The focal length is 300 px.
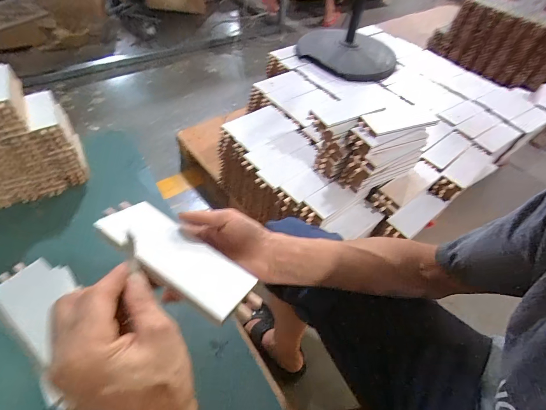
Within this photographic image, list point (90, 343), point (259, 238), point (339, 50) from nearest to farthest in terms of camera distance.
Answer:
point (90, 343) < point (259, 238) < point (339, 50)

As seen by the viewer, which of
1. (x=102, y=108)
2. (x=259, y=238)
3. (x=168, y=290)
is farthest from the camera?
(x=102, y=108)

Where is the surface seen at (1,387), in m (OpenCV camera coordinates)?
(-0.739, 0.498, 0.826)

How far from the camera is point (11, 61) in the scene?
72.94 inches

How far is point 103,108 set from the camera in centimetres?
147.7

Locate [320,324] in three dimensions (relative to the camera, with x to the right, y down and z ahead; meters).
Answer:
(0.074, 0.185, 0.470)

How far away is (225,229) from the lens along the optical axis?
0.36 meters

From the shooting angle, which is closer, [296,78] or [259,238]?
[259,238]

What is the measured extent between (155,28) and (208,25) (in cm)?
54.0

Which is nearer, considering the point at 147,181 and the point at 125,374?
the point at 125,374

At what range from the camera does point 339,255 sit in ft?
1.25

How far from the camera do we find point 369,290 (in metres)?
0.40

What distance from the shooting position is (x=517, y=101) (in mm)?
1283

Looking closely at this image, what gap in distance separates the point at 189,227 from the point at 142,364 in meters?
0.18

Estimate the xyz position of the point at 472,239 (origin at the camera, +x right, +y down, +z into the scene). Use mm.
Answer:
(224, 39, 340)

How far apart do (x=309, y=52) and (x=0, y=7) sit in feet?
5.83

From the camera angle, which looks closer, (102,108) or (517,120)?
(517,120)

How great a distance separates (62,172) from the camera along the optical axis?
884 mm

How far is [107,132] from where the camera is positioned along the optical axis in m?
1.11

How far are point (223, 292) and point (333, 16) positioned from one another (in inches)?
100.83

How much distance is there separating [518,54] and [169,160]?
5.965 ft

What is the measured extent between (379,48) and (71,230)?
129.3cm

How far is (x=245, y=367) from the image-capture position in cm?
69.2
